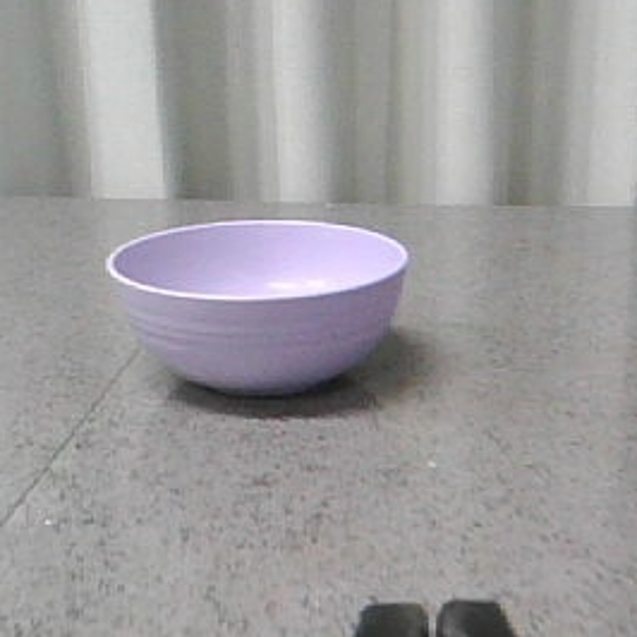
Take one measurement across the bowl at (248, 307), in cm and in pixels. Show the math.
Real span: about 11.3 cm
Opposite edges: (123, 307), (393, 307)
Span in the image = 393 - 123 = 270 px
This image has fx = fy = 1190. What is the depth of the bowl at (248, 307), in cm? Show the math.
Depth = focal length * real span / span in the image = 1190 * 11.3 / 270 = 49.8 cm
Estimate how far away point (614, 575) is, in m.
0.384
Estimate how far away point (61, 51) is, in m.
0.914
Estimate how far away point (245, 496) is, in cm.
43.5
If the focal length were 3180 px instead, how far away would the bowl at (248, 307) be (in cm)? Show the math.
Depth = focal length * real span / span in the image = 3180 * 11.3 / 270 = 133.1 cm
